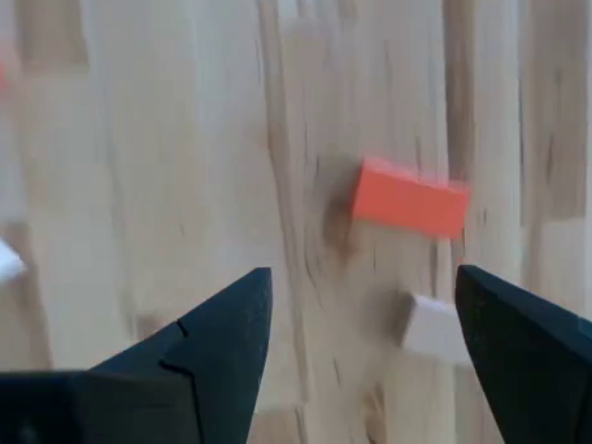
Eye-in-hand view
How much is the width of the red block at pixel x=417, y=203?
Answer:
2.7 centimeters
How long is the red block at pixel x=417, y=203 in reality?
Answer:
6.2 centimeters
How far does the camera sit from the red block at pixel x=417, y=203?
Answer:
22.4 centimeters
